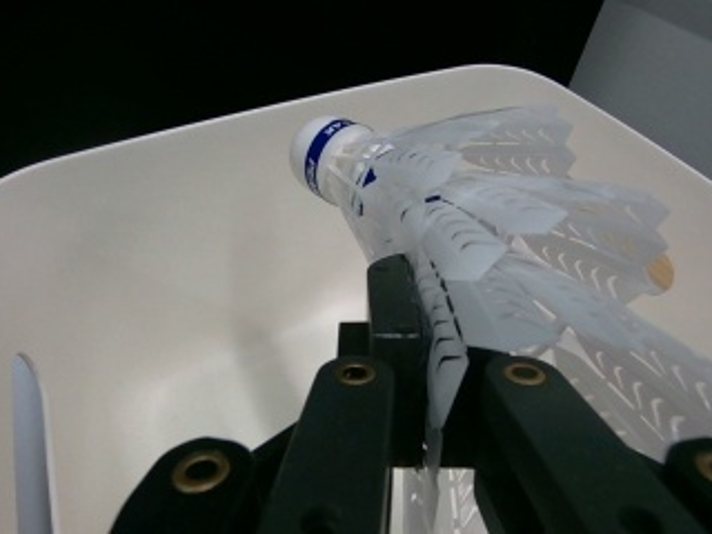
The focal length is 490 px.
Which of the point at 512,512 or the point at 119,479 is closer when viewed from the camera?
the point at 512,512

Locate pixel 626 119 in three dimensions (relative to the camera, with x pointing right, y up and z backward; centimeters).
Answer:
(76.1, 41.7, -132.9)

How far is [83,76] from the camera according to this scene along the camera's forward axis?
0.86 m

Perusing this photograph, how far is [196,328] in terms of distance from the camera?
0.27 m

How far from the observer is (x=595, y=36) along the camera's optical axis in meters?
1.32

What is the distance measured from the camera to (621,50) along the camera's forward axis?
127.1cm

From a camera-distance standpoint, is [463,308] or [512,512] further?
[463,308]

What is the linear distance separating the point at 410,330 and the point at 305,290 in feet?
0.73

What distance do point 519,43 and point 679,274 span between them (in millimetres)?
1117

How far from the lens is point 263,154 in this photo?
8.79 inches

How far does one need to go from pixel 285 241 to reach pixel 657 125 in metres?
1.36

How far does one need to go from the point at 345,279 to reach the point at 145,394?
0.13m

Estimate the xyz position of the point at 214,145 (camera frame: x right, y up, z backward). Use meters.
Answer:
(-0.060, 0.052, -0.209)

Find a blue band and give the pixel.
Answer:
(317, 150)

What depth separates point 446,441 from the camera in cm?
7.5

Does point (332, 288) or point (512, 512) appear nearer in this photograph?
point (512, 512)

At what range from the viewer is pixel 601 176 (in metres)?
0.22

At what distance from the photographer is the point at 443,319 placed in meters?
0.08
